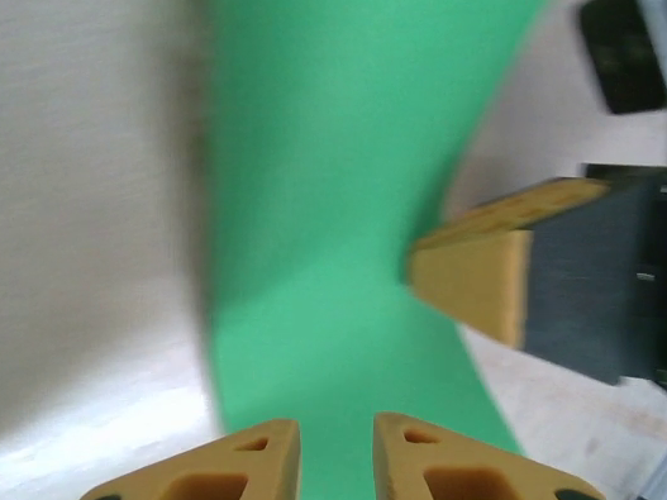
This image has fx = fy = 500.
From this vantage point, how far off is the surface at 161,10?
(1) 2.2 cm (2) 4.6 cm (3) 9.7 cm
(3)
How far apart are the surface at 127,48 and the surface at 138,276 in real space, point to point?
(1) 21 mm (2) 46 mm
(2)
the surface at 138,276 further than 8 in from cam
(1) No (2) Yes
(1)
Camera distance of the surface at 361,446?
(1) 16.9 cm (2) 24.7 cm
(1)
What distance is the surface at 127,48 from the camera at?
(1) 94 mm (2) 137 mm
(1)
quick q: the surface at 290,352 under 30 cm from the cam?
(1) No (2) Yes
(2)
